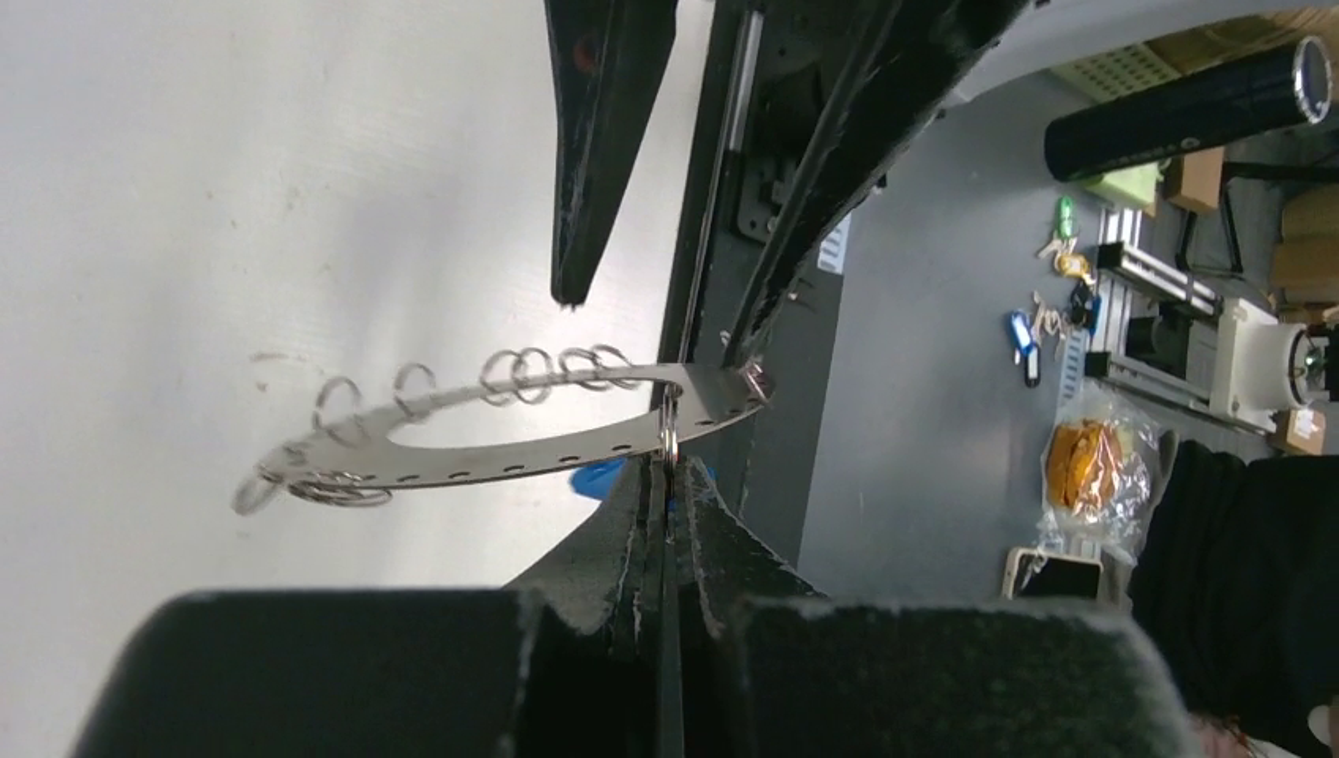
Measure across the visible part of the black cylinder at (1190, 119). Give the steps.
Physical size ≈ 6.6 cm
Edges: (1178, 79), (1200, 149)
Size in the image = √((1200 - 1178)² + (149 - 79)²) = 73 px
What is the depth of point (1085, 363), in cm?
75.7
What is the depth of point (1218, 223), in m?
2.717
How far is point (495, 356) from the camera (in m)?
0.426
